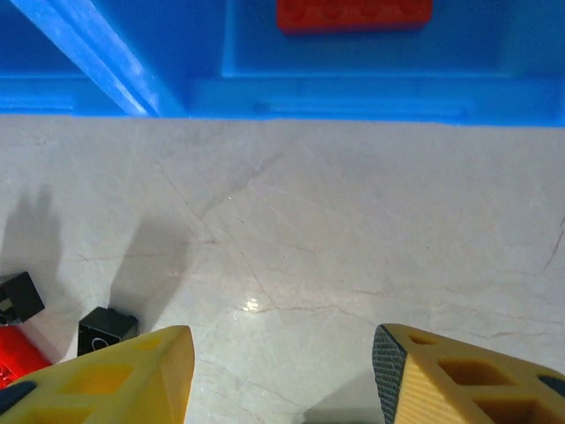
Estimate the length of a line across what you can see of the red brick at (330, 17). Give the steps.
Real span ≈ 6.6 cm
Edge pixels: (276, 17), (430, 17)
Span in pixels = 430 - 276 = 154 px
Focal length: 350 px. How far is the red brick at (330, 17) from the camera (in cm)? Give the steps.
Depth = focal length × real span / span in pixels = 350 × 6.6 / 154 = 15.0 cm
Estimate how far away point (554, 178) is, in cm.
16.6
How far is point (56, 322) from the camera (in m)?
0.26
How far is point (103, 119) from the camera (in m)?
0.20
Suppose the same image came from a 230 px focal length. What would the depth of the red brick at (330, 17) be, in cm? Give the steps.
Depth = focal length × real span / span in pixels = 230 × 6.6 / 154 = 9.9 cm
